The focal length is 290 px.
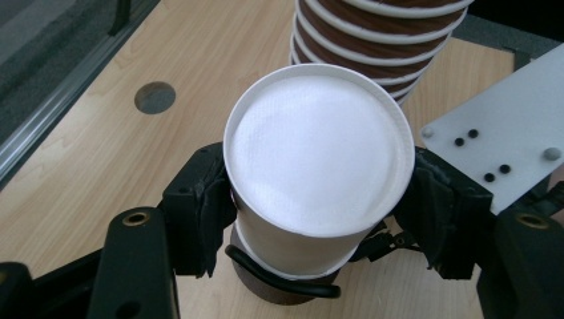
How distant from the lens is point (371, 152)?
8.7 cm

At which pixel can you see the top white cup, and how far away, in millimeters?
(318, 153), 86 millimeters

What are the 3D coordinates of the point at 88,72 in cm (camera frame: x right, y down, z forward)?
(-75.5, -34.0, 111.7)

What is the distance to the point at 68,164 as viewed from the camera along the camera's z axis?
0.310 metres

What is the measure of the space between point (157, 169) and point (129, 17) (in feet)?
4.016

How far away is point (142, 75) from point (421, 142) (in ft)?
1.151

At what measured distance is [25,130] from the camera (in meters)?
0.986

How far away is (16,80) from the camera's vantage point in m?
1.157

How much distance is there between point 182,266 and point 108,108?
334 millimetres

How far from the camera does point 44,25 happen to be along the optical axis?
1298mm

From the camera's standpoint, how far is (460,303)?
26.4 cm

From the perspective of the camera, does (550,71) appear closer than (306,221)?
No

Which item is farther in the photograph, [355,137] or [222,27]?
[222,27]

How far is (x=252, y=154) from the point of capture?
8.6 centimetres

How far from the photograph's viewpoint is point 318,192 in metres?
0.081

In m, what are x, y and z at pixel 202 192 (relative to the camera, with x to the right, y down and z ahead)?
(-0.021, 0.008, 0.076)

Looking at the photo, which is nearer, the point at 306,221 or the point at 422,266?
the point at 306,221

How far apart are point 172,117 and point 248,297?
21.5 cm
